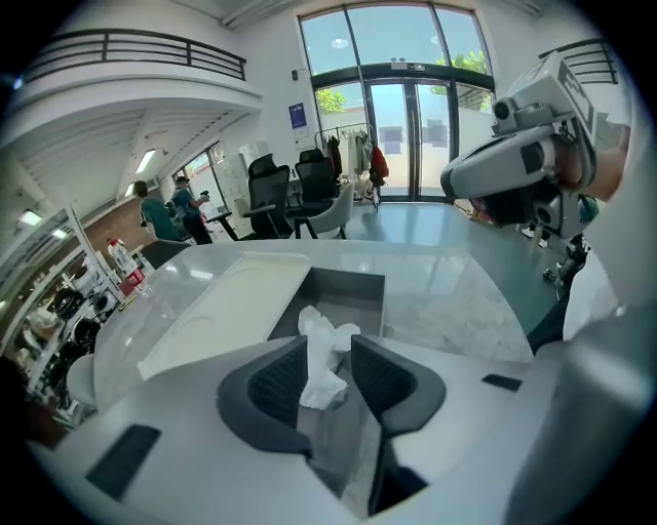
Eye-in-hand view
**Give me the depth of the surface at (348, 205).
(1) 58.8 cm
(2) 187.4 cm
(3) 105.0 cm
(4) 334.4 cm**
3

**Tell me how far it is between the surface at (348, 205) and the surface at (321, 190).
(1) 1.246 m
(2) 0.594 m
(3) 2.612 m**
1

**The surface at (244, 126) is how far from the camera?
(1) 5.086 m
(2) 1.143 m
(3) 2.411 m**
3

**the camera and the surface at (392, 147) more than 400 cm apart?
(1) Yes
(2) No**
2

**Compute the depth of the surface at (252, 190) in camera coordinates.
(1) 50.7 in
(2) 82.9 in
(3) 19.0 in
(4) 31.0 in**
1

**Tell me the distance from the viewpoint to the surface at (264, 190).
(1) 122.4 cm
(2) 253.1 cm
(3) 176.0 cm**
1

